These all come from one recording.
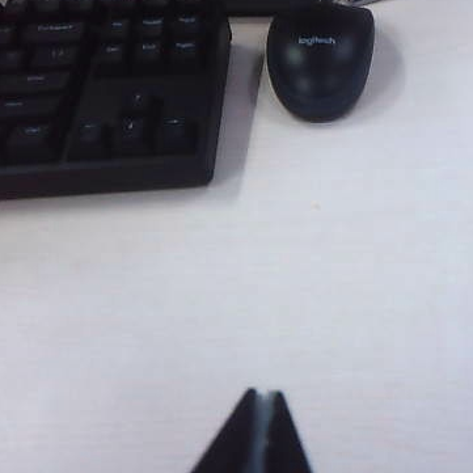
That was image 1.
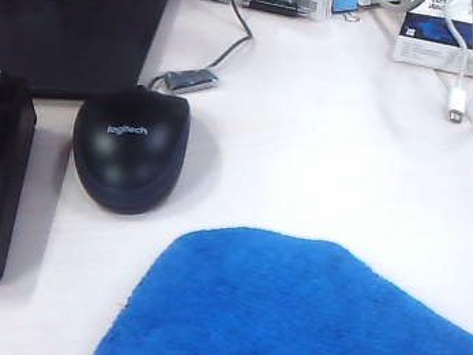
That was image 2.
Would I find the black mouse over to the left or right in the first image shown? right
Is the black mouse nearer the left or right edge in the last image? left
